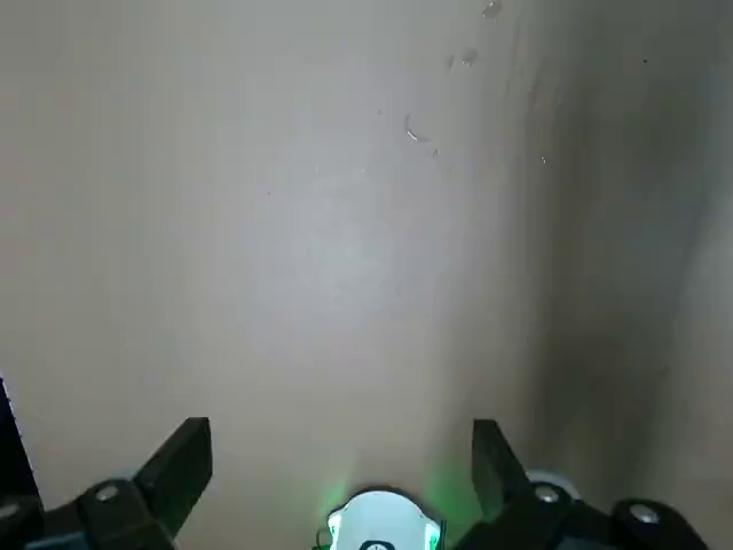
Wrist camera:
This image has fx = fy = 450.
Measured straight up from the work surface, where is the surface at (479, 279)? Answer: 0.0 centimeters
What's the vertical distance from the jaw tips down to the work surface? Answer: 44.8 centimeters
